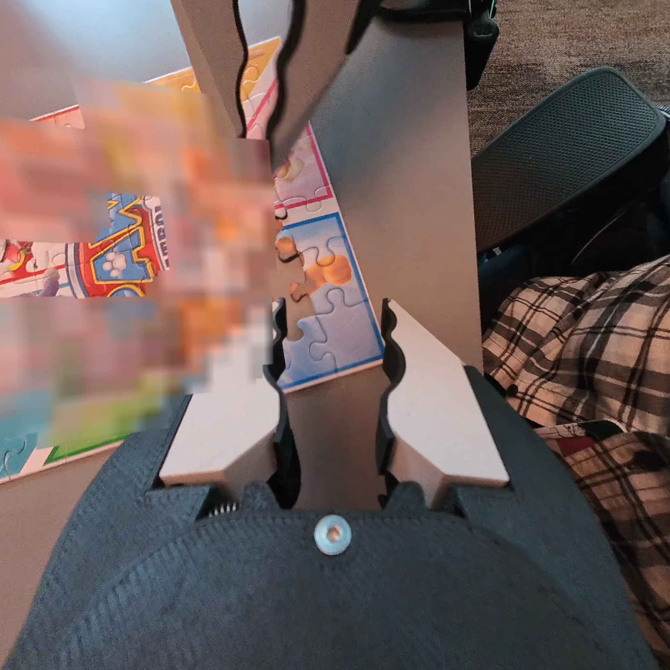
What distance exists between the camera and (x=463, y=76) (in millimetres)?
189

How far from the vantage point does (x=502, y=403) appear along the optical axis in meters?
0.079

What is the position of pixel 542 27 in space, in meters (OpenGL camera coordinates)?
(0.709, 1.053, -0.988)

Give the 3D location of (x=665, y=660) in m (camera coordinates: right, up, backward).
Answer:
(0.198, -0.195, -0.174)

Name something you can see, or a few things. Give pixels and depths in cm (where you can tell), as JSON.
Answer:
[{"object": "black mesh chair", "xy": [569, 156]}, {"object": "jigsaw puzzle", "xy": [337, 324], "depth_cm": 17.4}, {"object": "grey table", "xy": [401, 175], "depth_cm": 18.4}]

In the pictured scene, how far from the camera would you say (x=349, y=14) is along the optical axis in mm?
109

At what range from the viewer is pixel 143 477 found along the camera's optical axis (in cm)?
6.2

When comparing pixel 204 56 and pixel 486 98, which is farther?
pixel 486 98

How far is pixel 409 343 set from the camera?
10.2 centimetres

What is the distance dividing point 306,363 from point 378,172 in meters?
0.129

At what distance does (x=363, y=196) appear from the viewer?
0.601 feet

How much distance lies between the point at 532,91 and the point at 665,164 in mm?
994

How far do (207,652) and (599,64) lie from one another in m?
1.592

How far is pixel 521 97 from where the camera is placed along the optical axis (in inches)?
37.83

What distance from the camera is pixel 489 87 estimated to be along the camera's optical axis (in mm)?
972

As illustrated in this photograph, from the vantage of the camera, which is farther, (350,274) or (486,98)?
(486,98)

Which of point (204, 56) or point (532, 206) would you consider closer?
point (204, 56)

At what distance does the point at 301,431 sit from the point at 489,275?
0.915ft
